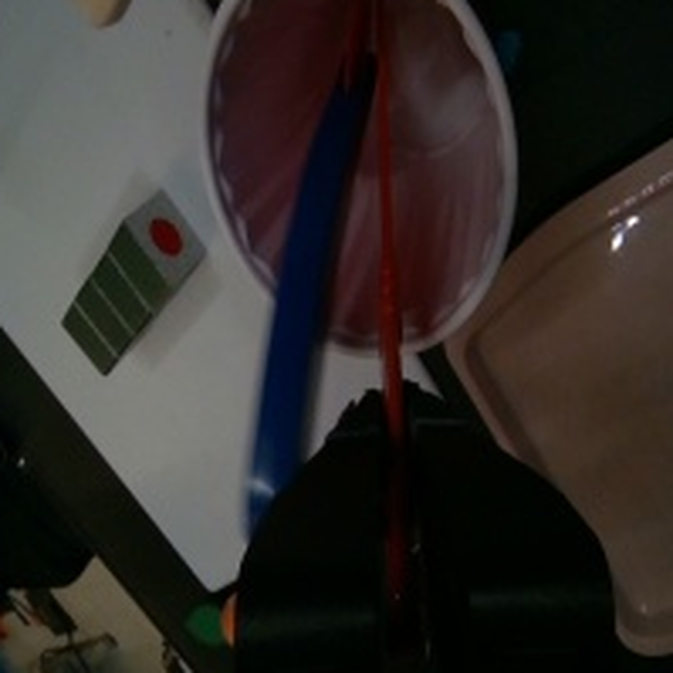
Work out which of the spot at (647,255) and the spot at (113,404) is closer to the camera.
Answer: the spot at (647,255)
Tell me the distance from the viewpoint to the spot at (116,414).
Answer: 17.4 inches
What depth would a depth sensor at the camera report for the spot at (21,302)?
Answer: 17.0 inches
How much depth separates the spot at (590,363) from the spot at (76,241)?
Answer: 4.1 inches
